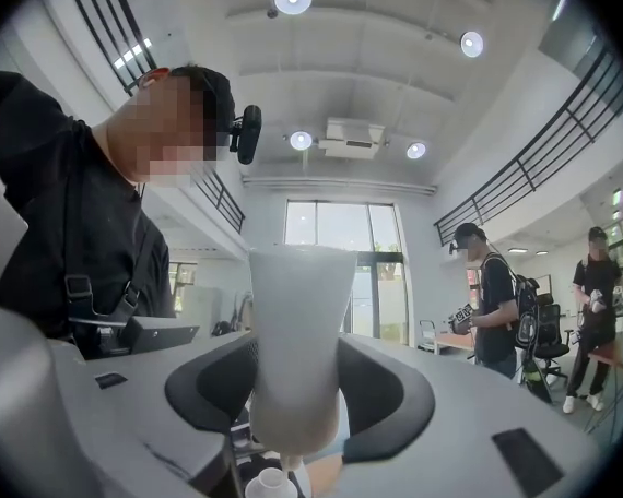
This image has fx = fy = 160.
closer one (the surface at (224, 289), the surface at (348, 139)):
the surface at (348, 139)
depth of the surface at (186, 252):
5.50 meters
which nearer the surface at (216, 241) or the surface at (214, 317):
the surface at (216, 241)
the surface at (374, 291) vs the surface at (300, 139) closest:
the surface at (300, 139)
